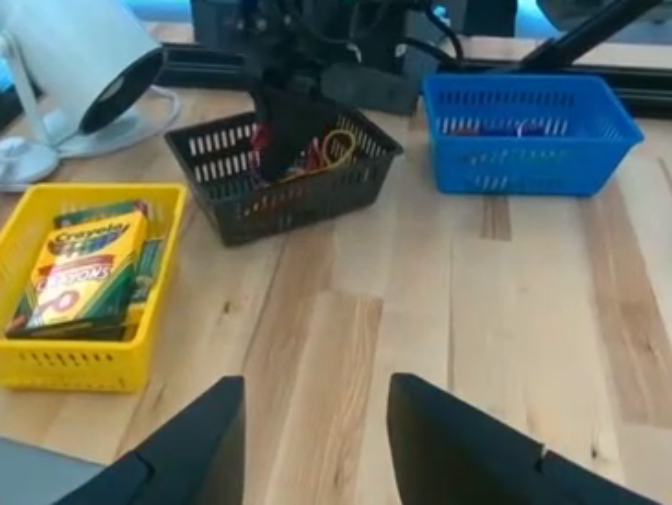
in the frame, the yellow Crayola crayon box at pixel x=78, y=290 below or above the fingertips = above
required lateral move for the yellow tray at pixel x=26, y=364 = left
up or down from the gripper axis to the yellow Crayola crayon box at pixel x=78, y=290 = down
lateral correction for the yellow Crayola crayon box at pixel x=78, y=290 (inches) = left: 4.9
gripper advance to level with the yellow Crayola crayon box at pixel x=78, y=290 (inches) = 9.5
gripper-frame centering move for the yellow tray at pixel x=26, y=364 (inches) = left: 5.7, down: 3.7
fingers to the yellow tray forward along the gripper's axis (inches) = 7.9
